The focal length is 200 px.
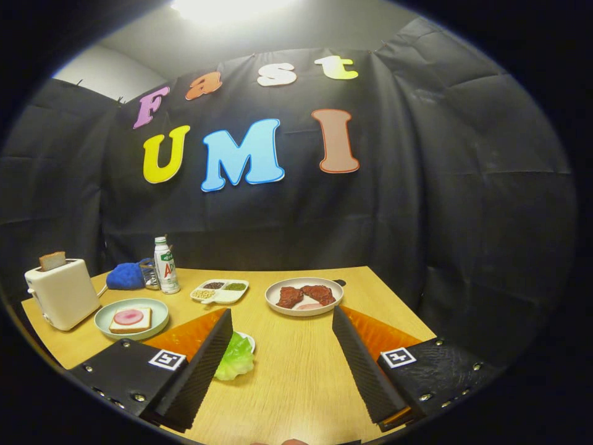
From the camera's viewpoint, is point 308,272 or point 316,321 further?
point 308,272

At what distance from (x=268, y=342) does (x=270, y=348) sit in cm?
1.6

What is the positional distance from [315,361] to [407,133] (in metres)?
0.695

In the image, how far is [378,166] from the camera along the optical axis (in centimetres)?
58.1

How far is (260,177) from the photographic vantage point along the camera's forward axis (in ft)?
2.009

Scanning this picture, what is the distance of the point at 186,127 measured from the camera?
2.131ft

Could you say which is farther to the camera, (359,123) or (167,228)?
(167,228)

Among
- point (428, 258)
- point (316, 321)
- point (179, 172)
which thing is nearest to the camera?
point (316, 321)

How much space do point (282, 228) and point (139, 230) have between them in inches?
24.81

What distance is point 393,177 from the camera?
569mm

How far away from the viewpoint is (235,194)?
0.622 meters

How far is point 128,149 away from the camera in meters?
0.708

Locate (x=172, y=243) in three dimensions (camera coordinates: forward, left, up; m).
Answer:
(0.657, 0.468, -0.088)

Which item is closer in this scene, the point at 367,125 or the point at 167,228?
the point at 367,125

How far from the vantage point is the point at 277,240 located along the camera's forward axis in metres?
0.614

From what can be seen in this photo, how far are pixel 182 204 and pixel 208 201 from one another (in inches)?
4.56

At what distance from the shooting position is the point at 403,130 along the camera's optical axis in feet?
1.660

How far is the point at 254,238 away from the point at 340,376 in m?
0.507

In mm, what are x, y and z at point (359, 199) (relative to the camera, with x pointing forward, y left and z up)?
(594, -191, 82)

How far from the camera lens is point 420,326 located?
9.72 inches

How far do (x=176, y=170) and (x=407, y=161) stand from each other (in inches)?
32.05

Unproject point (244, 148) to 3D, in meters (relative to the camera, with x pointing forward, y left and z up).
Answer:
(0.615, 0.169, 0.282)

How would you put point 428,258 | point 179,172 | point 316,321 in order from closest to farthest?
1. point 316,321
2. point 428,258
3. point 179,172
